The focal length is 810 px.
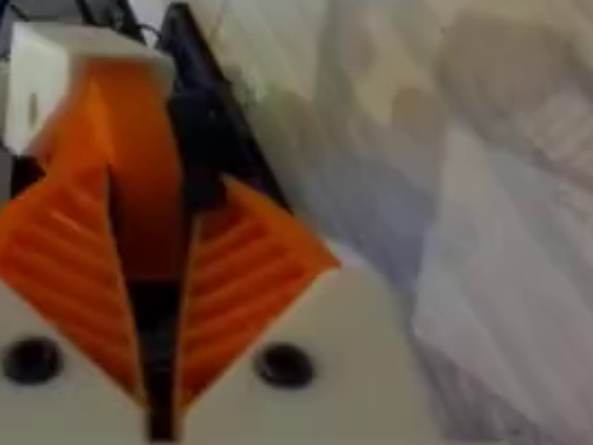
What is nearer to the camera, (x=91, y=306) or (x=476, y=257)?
(x=91, y=306)

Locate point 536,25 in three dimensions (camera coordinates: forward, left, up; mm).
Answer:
(292, -81, 68)

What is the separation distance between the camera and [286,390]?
139 mm

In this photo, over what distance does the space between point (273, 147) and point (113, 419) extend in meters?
0.337

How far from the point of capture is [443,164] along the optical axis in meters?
0.342

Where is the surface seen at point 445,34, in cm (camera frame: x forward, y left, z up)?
(32.8, -5.7, 7.4)

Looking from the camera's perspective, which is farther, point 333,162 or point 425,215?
point 333,162

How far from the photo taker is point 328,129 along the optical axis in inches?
16.00

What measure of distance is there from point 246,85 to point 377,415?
1.162 ft

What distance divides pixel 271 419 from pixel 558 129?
19.5 cm

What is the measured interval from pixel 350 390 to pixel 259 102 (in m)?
0.335

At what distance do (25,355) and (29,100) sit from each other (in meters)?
0.110

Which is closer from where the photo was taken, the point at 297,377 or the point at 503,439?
the point at 297,377

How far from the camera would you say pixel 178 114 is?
0.478 metres

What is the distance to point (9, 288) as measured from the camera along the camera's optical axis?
0.152m

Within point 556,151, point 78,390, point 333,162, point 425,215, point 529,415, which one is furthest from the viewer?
point 333,162

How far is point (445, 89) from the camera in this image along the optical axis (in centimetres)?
33.3

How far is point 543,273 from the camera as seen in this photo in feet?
1.013

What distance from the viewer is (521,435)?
1.092 feet

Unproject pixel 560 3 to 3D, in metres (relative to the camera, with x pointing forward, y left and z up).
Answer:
(0.281, -0.086, 0.073)

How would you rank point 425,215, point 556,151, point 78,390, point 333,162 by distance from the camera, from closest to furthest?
point 78,390
point 556,151
point 425,215
point 333,162

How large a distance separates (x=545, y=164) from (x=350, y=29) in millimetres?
120

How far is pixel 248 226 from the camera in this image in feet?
0.582
